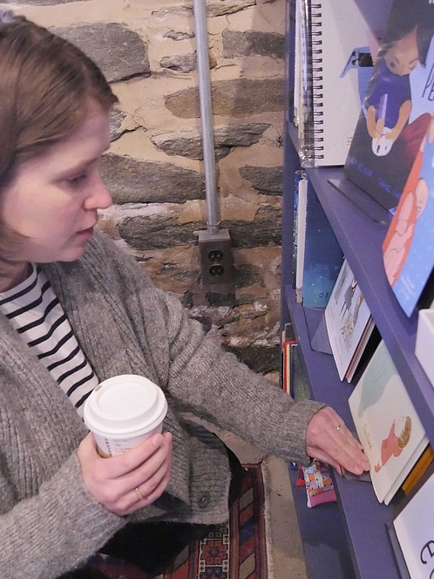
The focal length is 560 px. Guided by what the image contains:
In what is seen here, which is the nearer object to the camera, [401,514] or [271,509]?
[401,514]

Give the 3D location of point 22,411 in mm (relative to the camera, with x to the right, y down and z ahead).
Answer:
(-300, 187, 859)

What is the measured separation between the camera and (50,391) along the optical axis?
0.88m

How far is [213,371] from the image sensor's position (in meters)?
1.12

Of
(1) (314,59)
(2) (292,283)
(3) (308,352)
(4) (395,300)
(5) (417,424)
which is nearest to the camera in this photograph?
(4) (395,300)

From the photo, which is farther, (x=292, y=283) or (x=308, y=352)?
(x=292, y=283)

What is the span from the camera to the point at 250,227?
1593 mm

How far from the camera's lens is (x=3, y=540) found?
30.9 inches

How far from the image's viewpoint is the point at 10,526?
79 centimetres

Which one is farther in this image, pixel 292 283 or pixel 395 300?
pixel 292 283

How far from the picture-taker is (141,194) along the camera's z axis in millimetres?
1507

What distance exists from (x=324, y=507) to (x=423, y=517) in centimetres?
66

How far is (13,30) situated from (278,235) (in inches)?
39.2

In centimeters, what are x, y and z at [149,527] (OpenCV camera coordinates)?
(-14, 50, 116)

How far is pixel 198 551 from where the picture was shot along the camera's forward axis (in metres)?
1.50

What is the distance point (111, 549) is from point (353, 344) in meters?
0.68

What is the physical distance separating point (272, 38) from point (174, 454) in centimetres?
96

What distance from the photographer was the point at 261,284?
1.72 meters

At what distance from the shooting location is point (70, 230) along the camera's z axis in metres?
0.82

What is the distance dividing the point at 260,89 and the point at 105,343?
76 centimetres

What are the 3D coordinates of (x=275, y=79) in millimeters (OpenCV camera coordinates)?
(144, -512, 1368)

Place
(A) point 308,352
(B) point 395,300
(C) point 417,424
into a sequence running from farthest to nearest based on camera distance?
1. (A) point 308,352
2. (C) point 417,424
3. (B) point 395,300

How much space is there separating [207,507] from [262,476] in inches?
22.9
